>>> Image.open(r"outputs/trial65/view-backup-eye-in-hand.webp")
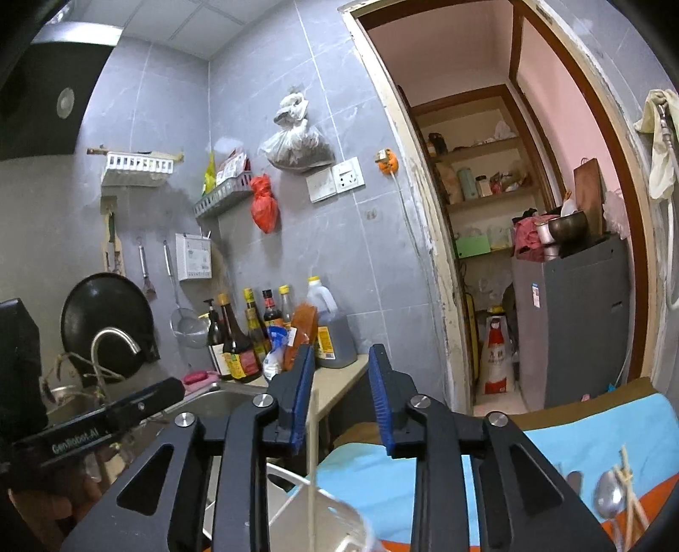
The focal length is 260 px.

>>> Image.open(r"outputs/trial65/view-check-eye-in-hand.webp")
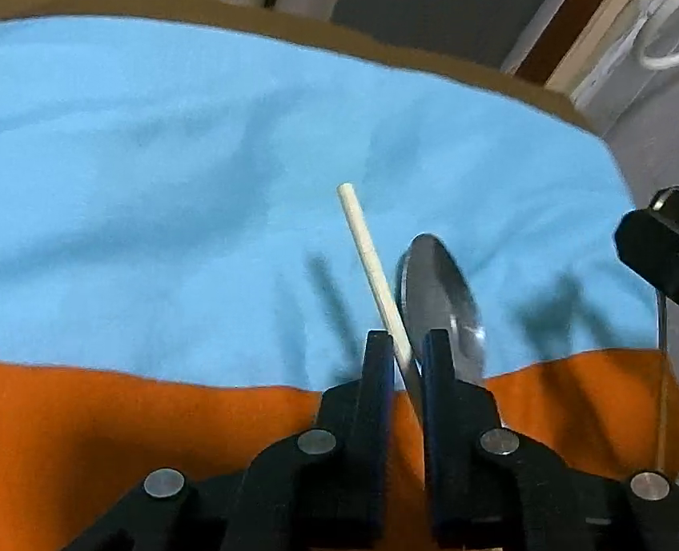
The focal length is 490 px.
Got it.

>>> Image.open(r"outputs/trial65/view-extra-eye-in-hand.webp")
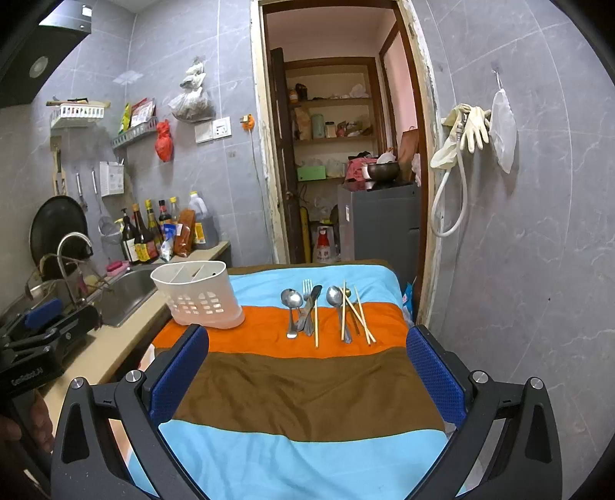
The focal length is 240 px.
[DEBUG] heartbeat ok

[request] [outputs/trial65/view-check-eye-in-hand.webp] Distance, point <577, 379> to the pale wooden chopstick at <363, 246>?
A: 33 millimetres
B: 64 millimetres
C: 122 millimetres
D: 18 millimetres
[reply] C
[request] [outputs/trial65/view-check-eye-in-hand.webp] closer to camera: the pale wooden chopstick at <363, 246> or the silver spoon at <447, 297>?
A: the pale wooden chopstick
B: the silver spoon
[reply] A
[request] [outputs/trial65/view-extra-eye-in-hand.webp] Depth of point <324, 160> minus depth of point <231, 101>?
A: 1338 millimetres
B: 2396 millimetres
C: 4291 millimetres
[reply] A
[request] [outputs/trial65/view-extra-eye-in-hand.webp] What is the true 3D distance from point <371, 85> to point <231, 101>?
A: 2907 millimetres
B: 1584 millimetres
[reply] B
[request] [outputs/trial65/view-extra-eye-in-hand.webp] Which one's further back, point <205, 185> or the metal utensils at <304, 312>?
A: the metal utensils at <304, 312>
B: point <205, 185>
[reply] B
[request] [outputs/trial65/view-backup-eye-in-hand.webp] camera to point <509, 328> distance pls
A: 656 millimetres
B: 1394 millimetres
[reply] B
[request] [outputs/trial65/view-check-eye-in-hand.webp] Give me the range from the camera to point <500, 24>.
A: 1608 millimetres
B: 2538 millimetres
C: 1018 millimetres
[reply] C
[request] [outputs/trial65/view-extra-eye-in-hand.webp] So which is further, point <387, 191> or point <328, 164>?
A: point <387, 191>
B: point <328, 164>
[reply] B
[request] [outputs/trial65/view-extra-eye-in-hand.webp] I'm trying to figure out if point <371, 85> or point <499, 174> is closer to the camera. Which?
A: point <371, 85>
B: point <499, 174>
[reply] B
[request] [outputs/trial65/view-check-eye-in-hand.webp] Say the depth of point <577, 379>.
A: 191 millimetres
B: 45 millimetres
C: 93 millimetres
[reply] A
